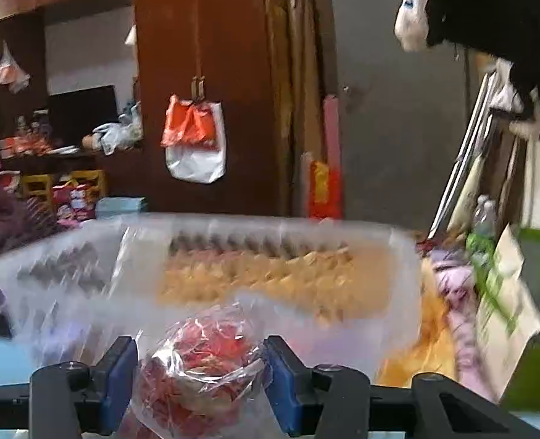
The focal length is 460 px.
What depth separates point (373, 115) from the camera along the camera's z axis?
8.380ft

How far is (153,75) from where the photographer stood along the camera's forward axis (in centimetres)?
244.6

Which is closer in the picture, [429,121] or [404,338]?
[404,338]

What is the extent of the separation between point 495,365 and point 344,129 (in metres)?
2.043

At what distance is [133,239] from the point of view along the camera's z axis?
15.35 inches

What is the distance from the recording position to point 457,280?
101.4 centimetres

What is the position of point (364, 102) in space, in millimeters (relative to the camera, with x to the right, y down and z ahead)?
(551, -666, 2547)

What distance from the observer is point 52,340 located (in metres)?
0.266

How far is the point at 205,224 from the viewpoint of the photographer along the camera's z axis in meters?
0.400

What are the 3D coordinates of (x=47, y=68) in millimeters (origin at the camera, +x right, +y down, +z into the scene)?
(-1652, -1180, 3081)

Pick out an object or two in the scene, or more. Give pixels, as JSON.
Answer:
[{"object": "clear slotted plastic basket", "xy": [366, 313]}]

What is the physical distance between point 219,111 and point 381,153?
95.0 cm

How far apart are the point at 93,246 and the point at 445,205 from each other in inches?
66.23

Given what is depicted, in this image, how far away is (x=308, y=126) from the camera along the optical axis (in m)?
2.638

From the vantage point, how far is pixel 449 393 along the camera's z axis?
0.084m

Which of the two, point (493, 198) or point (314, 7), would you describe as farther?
point (314, 7)

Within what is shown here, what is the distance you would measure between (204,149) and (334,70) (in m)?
0.887

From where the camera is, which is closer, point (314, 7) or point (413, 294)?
point (413, 294)
